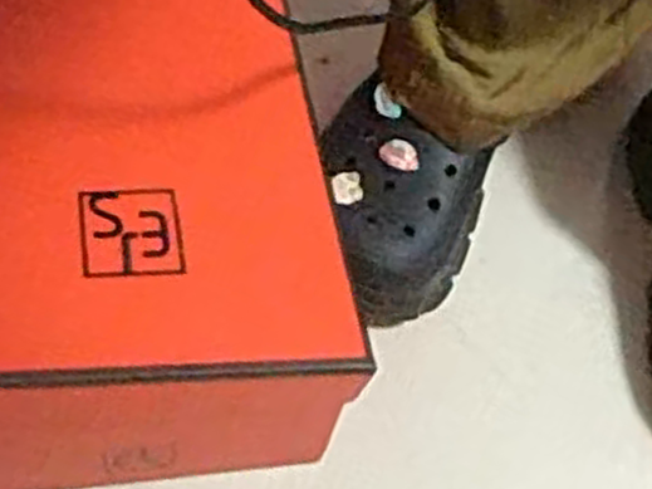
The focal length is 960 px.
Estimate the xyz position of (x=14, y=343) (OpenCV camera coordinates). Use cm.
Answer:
(-13.9, 4.5, 41.8)

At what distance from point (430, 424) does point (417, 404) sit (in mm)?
13

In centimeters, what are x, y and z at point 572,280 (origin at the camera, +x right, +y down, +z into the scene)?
(14.2, 2.0, 62.3)

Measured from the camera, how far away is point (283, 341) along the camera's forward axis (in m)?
0.443

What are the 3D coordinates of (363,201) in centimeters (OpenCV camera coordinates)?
(1.9, -2.5, 56.3)

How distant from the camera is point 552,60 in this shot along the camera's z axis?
0.557 metres

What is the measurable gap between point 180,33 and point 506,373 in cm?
27.4

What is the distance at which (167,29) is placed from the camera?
1.725ft

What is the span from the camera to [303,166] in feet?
1.616

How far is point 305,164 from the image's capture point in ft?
1.616

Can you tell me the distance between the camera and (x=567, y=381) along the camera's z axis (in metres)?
0.600

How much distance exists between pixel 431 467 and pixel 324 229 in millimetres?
177

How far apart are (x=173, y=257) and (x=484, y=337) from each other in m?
0.234

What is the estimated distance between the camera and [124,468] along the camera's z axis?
0.493m

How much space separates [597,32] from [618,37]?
0.036ft

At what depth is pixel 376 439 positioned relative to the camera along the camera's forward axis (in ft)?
1.895

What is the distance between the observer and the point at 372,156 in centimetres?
57.4
